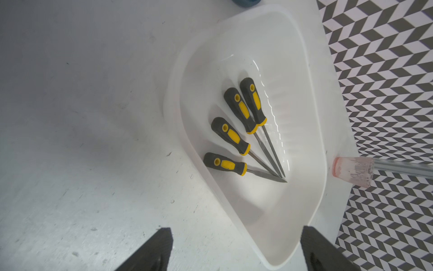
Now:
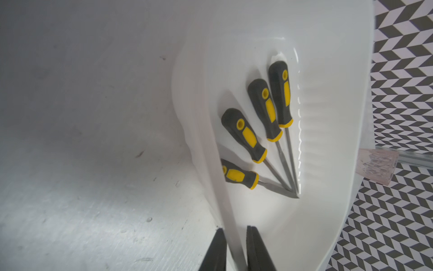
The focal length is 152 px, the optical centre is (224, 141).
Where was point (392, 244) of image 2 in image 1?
[384, 248]
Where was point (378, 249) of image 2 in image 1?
[373, 254]
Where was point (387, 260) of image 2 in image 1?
[382, 264]
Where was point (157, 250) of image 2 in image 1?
[176, 226]
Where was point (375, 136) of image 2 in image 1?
[358, 146]
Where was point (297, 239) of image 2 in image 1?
[284, 228]
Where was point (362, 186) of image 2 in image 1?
[353, 194]
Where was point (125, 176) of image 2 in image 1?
[160, 168]
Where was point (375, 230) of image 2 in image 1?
[368, 236]
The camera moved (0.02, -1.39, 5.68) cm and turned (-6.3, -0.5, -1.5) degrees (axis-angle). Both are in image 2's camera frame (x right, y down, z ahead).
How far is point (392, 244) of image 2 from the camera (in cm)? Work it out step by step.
In image 1: (384, 248)
Lens distortion: small, but non-square pixels can throw off triangulation
Estimated depth ≈ 48.9 cm
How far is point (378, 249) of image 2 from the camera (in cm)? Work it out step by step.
In image 1: (373, 254)
Lens distortion: small, but non-square pixels can throw off triangulation
Estimated depth ≈ 50.2 cm
